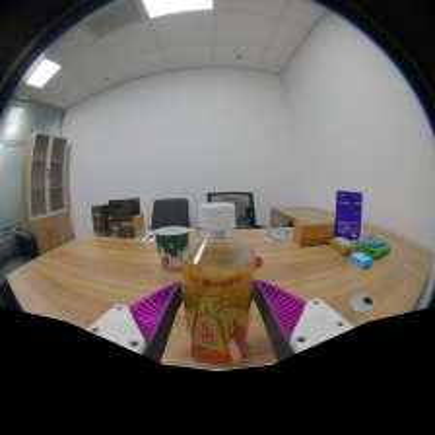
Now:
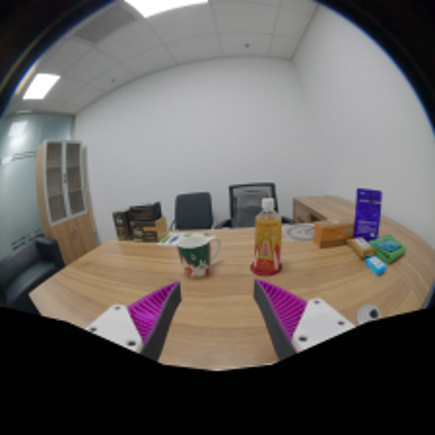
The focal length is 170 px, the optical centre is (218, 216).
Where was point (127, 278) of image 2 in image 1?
[101, 268]
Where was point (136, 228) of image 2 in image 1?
[114, 222]
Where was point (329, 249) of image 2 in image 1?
[310, 248]
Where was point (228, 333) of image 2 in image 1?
hidden
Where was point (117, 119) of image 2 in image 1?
[104, 119]
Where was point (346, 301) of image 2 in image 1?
[335, 291]
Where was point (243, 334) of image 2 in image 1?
hidden
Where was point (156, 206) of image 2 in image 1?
[135, 201]
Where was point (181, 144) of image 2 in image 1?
[163, 149]
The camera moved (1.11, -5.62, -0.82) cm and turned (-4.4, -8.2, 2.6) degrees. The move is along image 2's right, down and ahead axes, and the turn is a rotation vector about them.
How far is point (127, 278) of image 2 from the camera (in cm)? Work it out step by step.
Same point in image 1: (101, 268)
Lens distortion: too large to triangulate
Depth: about 41.5 cm
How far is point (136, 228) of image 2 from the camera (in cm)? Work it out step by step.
Same point in image 1: (114, 222)
Lens distortion: too large to triangulate
Depth: about 68.1 cm
